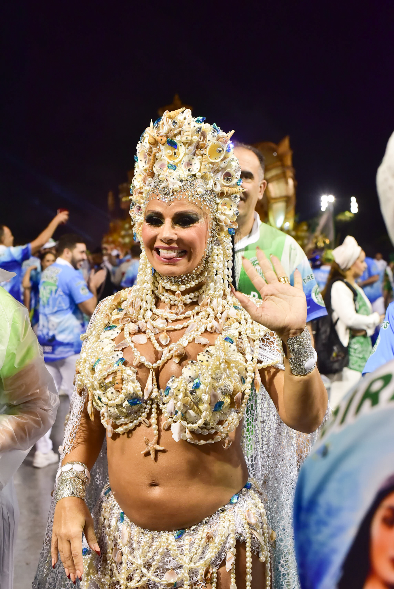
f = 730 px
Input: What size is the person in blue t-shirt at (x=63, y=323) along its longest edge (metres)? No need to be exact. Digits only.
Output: 1.4
